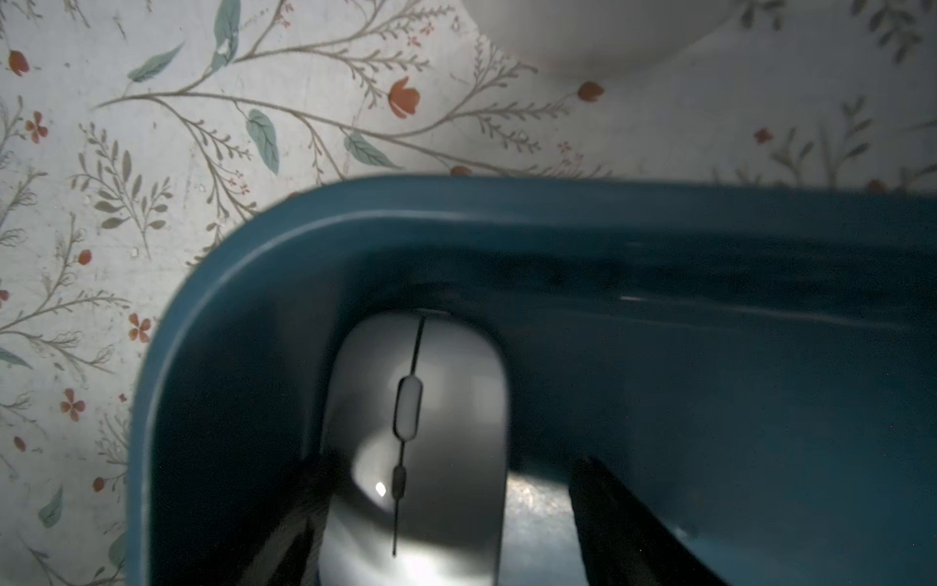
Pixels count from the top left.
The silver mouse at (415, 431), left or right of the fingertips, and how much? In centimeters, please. Left 1.1 cm
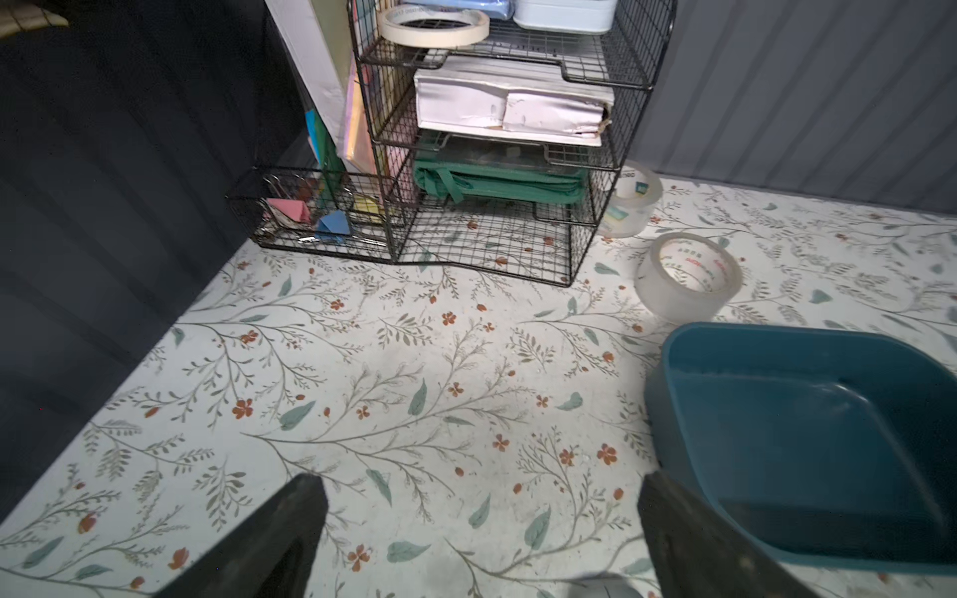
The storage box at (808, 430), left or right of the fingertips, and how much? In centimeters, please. Right 30.2 cm
